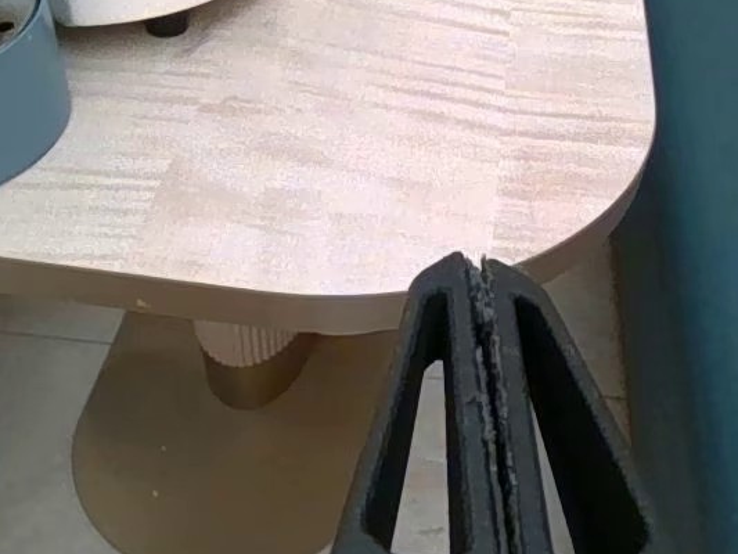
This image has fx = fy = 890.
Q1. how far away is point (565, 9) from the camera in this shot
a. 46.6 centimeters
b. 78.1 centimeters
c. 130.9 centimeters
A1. a

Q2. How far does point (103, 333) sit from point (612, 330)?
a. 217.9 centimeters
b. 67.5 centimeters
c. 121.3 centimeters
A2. b

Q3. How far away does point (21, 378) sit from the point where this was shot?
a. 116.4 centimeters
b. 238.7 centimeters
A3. a

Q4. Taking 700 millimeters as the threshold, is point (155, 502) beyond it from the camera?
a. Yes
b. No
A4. a

